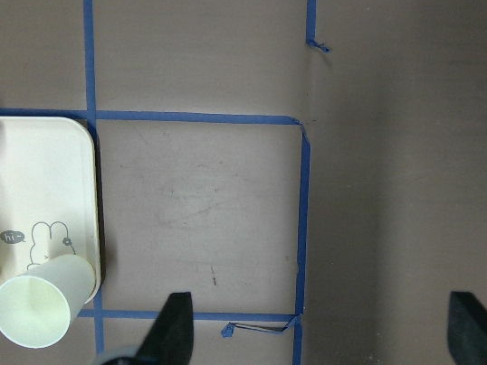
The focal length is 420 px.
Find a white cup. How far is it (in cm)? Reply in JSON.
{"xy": [42, 299], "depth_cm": 47.4}
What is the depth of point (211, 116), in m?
0.467
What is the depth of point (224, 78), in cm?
46.2
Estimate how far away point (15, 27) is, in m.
0.451
